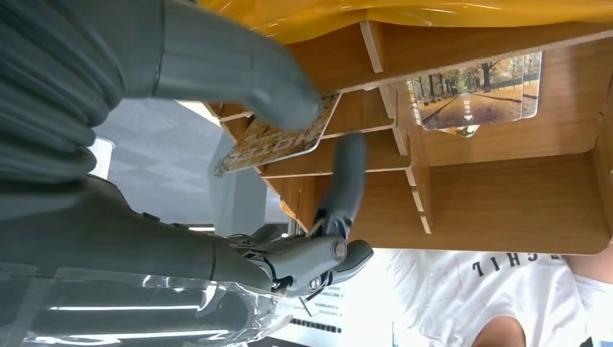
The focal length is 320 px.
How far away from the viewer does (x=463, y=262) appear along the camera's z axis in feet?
2.410

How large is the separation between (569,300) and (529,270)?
105mm

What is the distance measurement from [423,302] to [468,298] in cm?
9.8

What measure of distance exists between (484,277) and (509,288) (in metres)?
0.059

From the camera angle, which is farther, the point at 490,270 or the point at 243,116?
the point at 490,270

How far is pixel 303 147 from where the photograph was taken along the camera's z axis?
0.396 feet

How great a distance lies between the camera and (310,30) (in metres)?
0.133

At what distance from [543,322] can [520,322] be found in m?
0.048

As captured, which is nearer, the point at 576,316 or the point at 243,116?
the point at 243,116

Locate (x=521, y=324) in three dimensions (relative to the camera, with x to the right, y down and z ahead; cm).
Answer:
(47.6, 34.0, 71.1)

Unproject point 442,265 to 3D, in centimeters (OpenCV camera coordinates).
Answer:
(31.1, 21.5, 74.0)

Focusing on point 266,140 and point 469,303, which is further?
point 469,303

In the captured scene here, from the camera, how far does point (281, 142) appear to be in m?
0.135

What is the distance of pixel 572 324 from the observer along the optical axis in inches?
27.82

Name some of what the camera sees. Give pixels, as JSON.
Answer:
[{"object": "room key card", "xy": [278, 136]}]

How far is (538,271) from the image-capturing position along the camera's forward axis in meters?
0.720

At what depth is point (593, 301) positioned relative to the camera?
0.700 metres

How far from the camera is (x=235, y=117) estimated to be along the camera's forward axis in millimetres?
181
